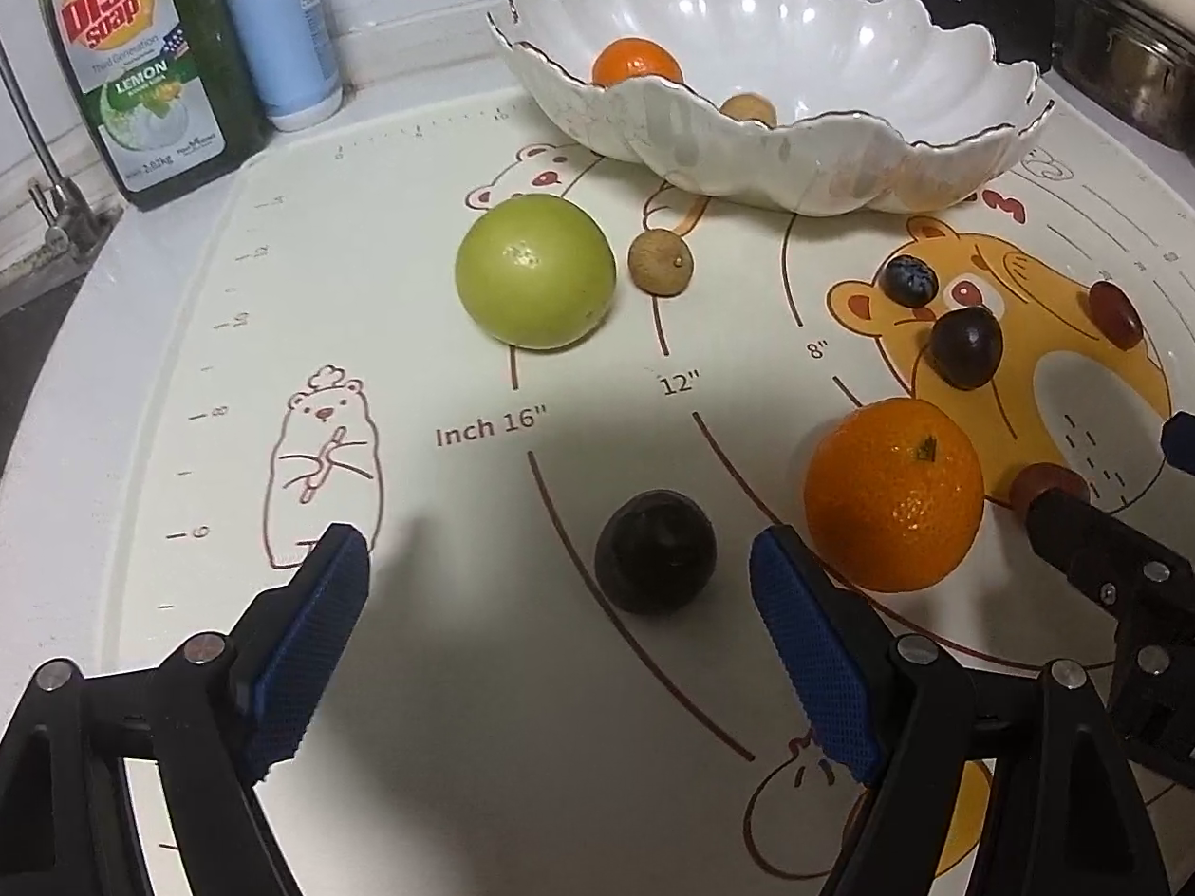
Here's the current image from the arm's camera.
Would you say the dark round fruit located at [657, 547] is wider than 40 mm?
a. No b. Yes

a. No

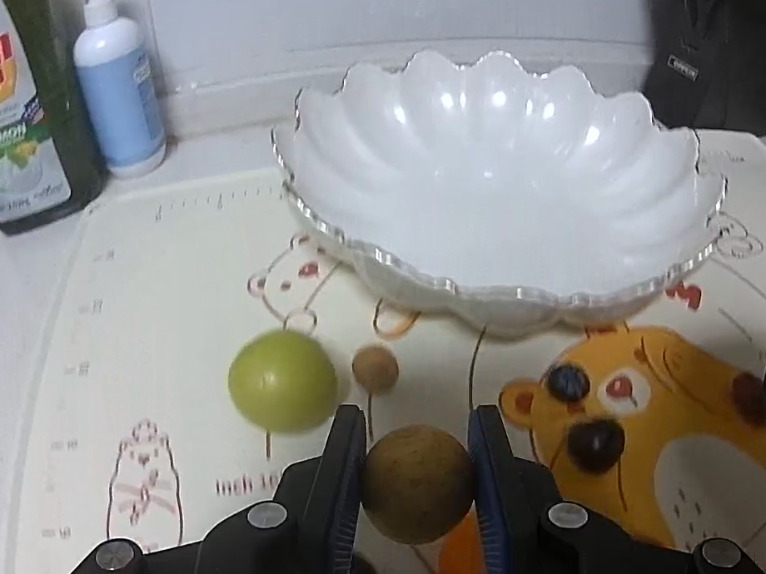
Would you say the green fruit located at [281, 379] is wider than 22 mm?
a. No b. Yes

b. Yes

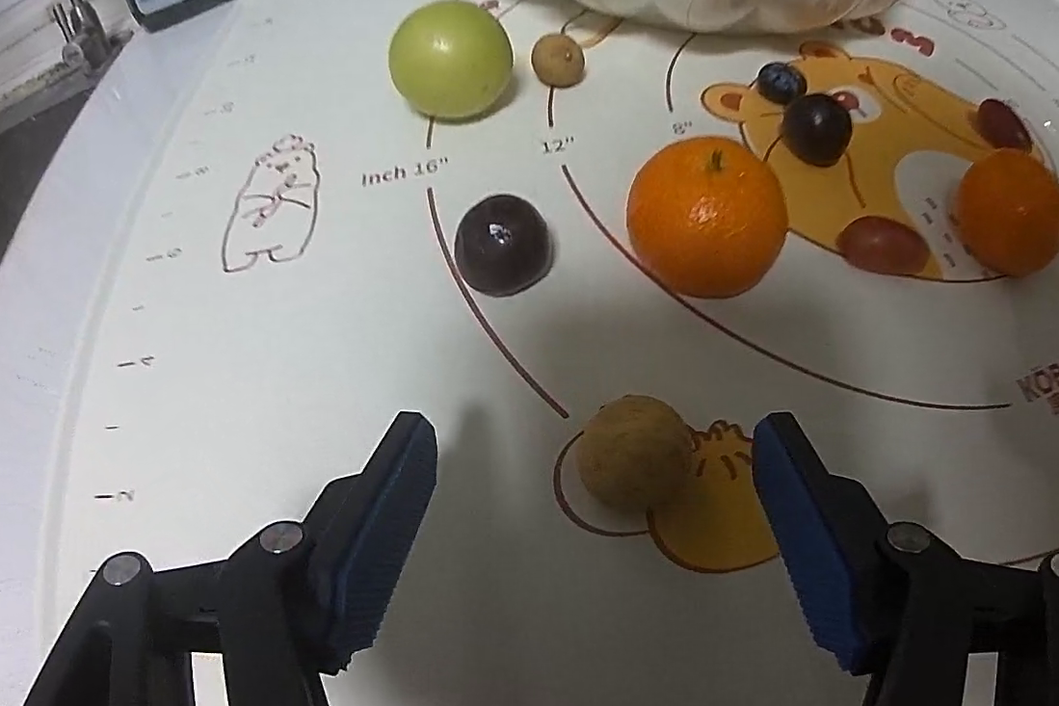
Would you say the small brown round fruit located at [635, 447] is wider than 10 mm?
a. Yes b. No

a. Yes

